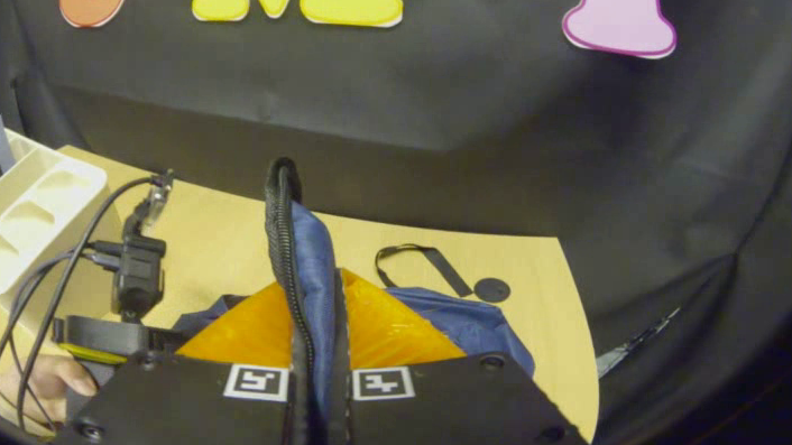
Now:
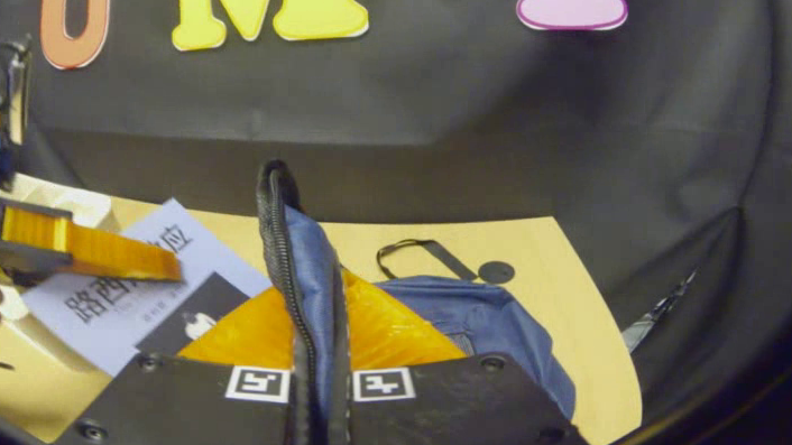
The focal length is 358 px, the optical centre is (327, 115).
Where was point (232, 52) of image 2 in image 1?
[253, 28]
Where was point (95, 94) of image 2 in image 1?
[108, 56]
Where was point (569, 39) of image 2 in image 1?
[610, 62]
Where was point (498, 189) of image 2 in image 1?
[507, 204]
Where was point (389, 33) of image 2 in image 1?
[423, 28]
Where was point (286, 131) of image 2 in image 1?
[299, 118]
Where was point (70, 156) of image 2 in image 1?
[75, 115]
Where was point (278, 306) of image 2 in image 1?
on the gripper
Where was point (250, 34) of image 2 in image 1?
[274, 11]
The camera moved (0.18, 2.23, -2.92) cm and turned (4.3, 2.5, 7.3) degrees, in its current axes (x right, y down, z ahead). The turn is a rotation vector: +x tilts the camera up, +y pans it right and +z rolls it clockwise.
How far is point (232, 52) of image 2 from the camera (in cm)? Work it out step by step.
In image 1: (253, 28)
Lens distortion: too large to triangulate
Depth by eye ≈ 55.8 cm
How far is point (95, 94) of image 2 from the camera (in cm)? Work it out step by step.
In image 1: (108, 56)
Lens distortion: too large to triangulate
Depth by eye ≈ 64.7 cm
